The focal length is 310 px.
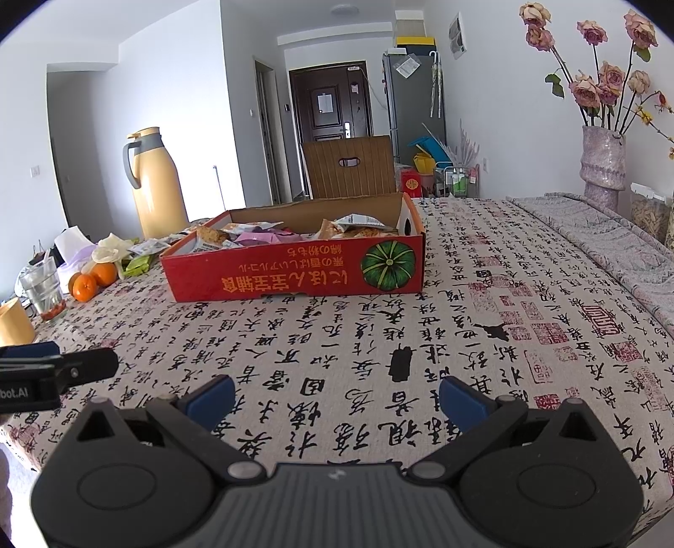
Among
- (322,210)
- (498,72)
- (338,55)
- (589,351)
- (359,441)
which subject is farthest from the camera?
(338,55)

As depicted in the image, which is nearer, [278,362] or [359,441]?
[359,441]

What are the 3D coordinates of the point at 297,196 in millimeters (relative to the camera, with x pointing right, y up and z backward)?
(-613, 1628, -4511)

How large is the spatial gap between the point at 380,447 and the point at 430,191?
2.38 meters

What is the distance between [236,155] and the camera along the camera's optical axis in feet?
8.48

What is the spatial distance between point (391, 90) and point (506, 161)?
5.895 ft

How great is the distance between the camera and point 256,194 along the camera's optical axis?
3111 mm

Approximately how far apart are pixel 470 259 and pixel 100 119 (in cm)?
408.0

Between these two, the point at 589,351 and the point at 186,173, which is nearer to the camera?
the point at 589,351

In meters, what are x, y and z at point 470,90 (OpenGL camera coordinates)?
(0.939, 1.515, -1.692)

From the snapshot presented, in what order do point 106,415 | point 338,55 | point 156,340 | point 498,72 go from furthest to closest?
point 338,55 > point 498,72 > point 156,340 > point 106,415

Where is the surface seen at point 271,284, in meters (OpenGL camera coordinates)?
(-0.078, 0.023, -0.360)

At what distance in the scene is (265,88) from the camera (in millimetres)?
3390

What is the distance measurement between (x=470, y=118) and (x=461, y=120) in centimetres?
26.1

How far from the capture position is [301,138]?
4.43 metres

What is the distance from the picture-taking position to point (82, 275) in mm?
442

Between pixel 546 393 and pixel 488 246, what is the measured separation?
0.31m

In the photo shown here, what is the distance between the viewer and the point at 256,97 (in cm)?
294.4

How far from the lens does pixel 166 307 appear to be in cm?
38.7

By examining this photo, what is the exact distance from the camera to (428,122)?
104.82 inches

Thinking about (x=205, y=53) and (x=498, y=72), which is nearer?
(x=498, y=72)

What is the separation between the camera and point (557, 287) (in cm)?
32.5

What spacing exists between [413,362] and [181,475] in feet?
0.73
